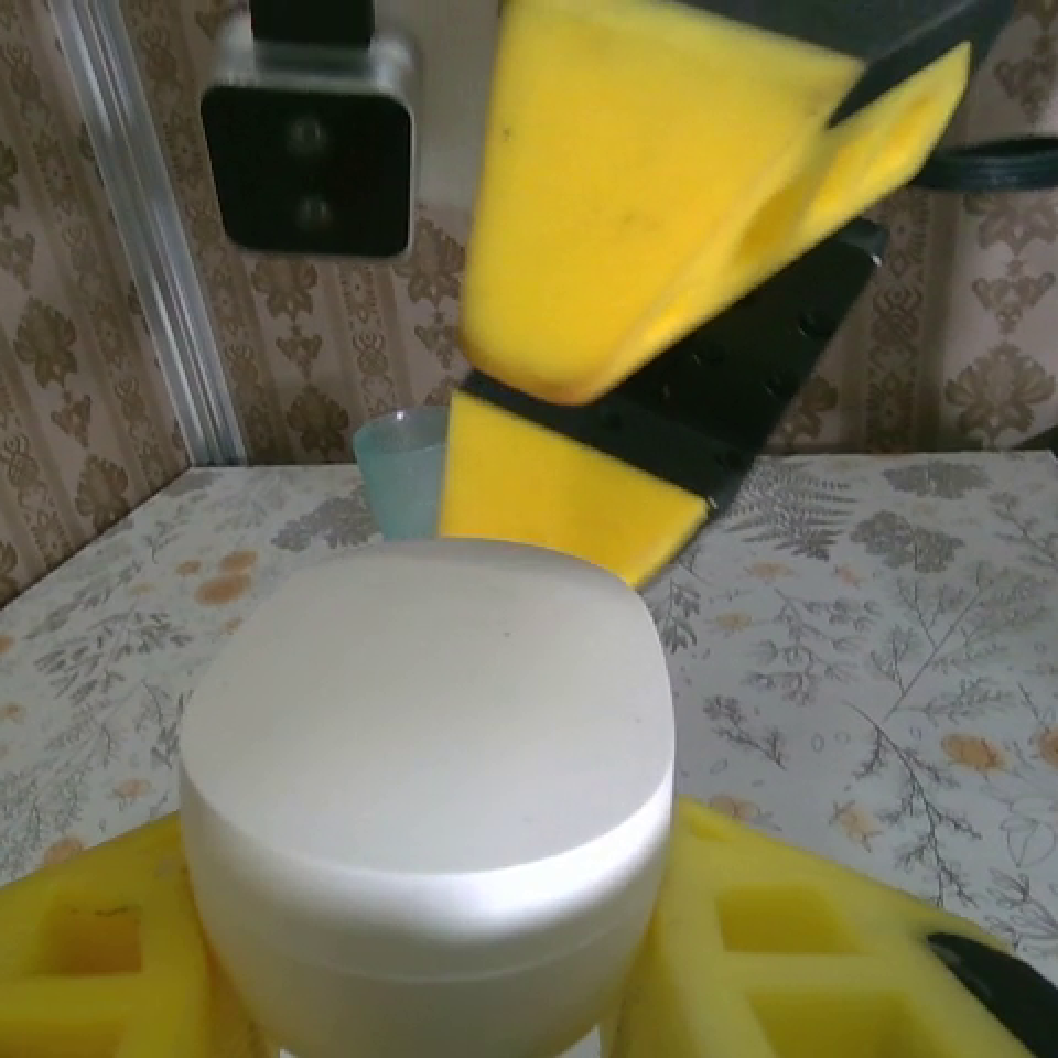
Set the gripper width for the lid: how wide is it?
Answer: I'd put it at 0.036 m.
